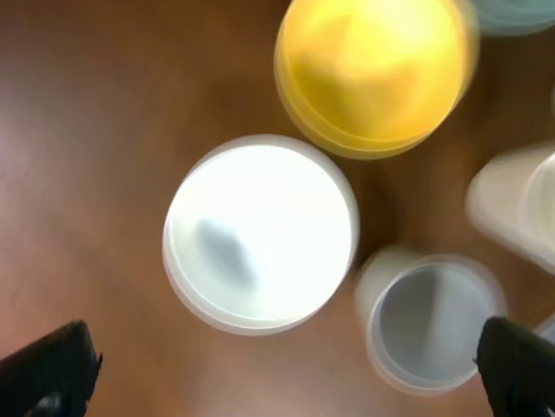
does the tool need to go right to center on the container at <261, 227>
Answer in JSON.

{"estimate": false}

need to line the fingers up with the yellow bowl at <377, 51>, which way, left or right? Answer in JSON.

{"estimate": "right"}

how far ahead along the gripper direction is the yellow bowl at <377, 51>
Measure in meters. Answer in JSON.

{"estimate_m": 0.235}

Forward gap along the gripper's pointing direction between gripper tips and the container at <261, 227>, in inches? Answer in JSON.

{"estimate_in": 7.4}

